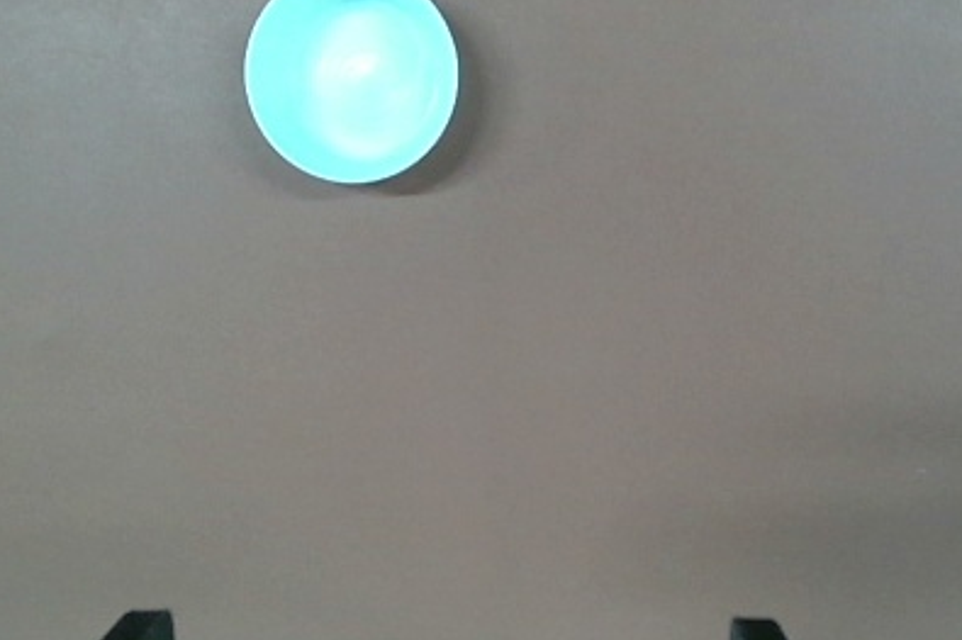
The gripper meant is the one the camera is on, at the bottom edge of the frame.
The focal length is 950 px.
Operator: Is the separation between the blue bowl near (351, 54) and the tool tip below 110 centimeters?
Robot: yes
